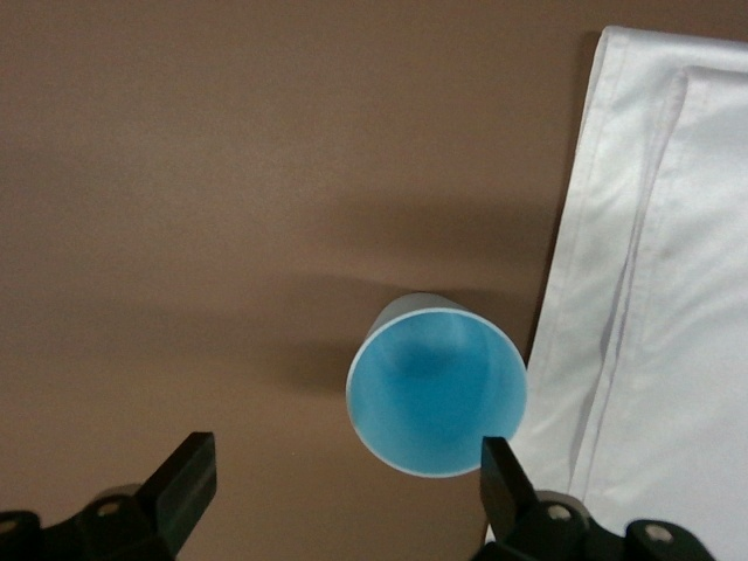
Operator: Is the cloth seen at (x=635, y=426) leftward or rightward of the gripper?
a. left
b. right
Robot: b
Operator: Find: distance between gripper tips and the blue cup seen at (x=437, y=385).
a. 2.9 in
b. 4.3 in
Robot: b
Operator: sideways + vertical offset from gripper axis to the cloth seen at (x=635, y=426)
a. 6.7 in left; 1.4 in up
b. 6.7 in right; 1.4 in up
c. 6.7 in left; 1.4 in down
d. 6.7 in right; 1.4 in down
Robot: d
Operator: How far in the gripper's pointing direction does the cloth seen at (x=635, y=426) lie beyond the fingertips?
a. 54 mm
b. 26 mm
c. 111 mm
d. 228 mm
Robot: c
